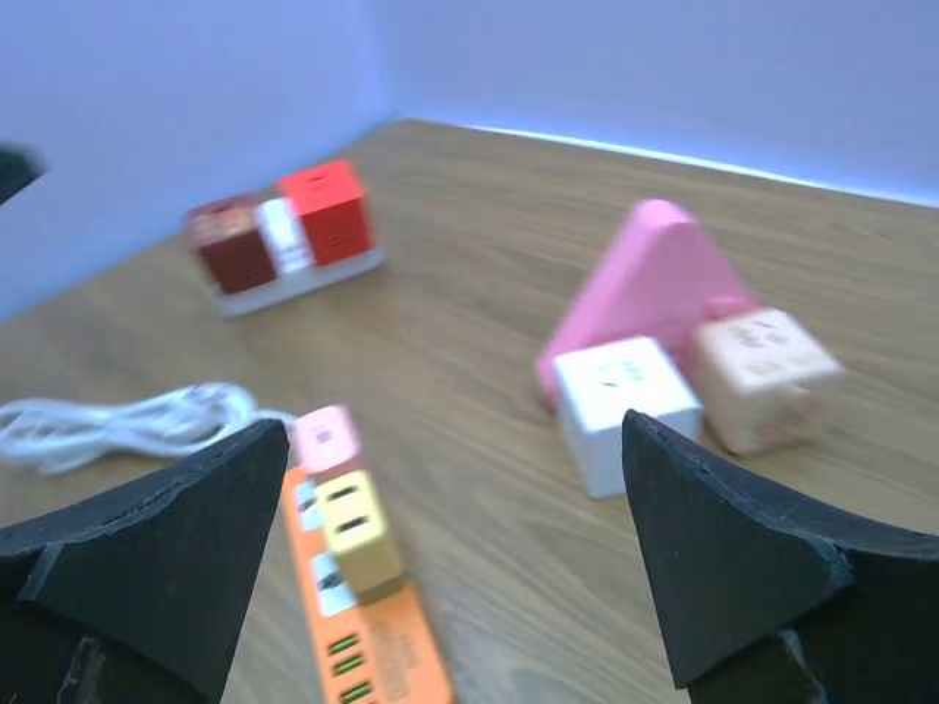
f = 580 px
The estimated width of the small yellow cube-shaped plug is 2.5 centimeters.
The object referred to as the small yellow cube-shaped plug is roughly 5.6 centimeters long.
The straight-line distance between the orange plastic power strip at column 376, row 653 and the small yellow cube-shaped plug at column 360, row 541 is 4.8 centimeters.
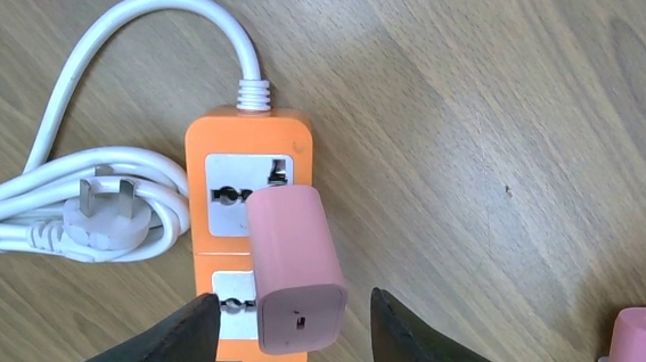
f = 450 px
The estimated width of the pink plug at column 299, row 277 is 2.7 centimeters.
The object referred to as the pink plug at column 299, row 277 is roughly 5.7 centimeters long.
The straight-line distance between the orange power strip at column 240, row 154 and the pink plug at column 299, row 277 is 5.8 centimeters.
